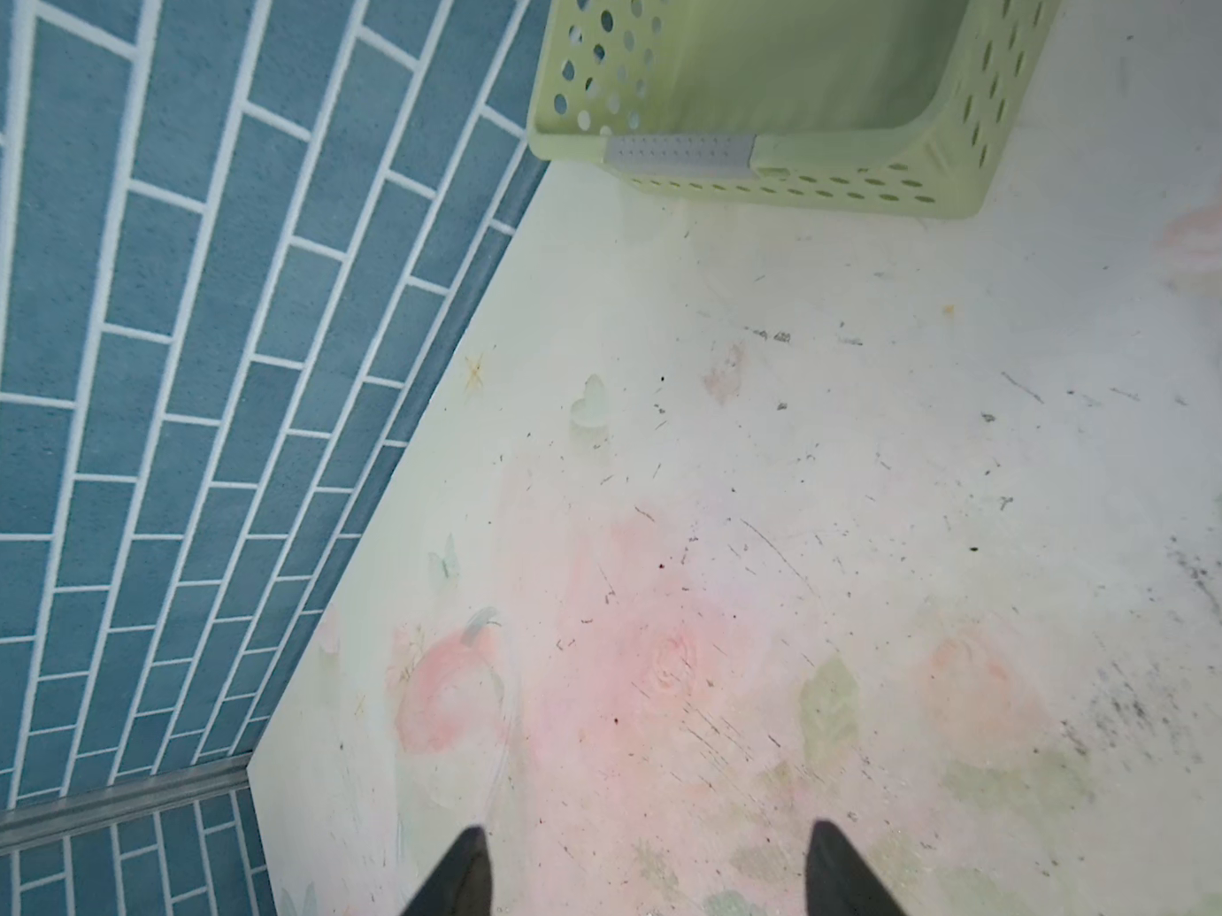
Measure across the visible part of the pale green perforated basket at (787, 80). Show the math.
Actual size ~ 21.8 cm
Edge pixels: (535, 87), (1026, 87)
Size in the image = 1026 - 535 = 491 px
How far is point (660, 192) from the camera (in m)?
0.352
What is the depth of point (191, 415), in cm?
44.4
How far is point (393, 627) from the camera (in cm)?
54.6
